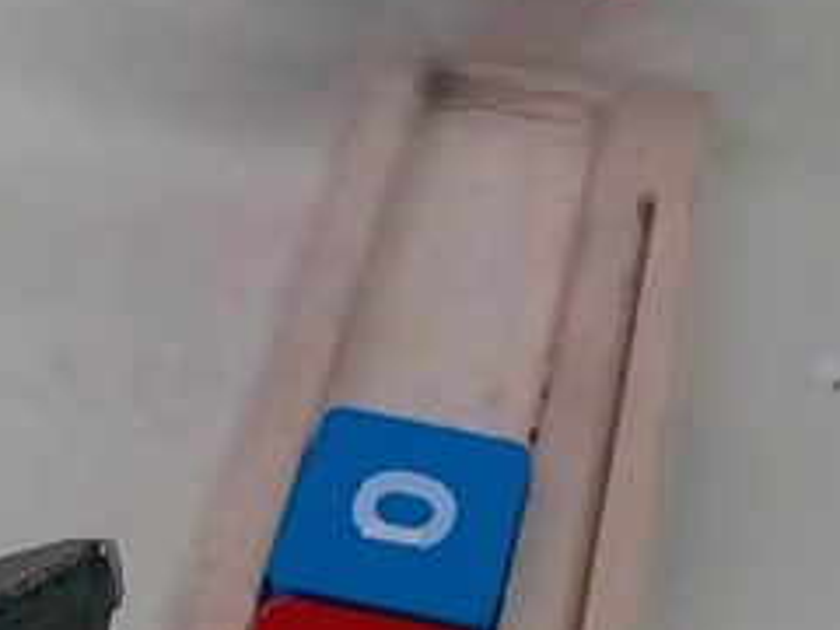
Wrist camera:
Q: Edge to edge, how wide is the blue block at (404, 516)?
A: 3 cm.
Q: Given the wooden tray at (495, 253) and the blue block at (404, 516), return the one farther from the camera.
A: The wooden tray.
Q: Distance of the blue block at (404, 516) relative to the wooden tray at (495, 253)?
A: 5 cm.
